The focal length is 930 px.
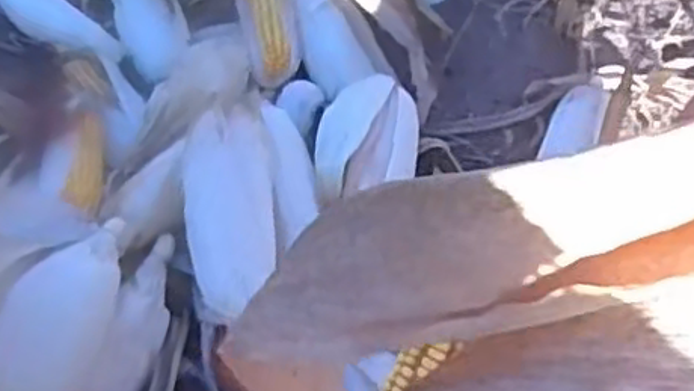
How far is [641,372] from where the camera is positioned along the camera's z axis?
0.577 feet

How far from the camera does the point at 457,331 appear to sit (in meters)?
0.186

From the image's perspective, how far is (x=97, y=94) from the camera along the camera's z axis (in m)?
0.908

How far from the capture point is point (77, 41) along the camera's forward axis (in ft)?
3.195

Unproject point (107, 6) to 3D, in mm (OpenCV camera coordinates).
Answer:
(-273, -214, 1050)

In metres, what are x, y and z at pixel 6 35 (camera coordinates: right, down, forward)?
(-0.378, -0.177, 1.017)

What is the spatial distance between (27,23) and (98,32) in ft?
0.279

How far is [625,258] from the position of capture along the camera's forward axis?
163 millimetres

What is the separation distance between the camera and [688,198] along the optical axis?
0.494 ft

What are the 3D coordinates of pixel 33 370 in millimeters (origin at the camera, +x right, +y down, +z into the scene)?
(-244, 136, 710)

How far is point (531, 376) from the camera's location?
18.9cm

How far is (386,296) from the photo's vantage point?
7.94 inches

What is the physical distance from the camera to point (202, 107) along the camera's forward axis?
2.793 feet
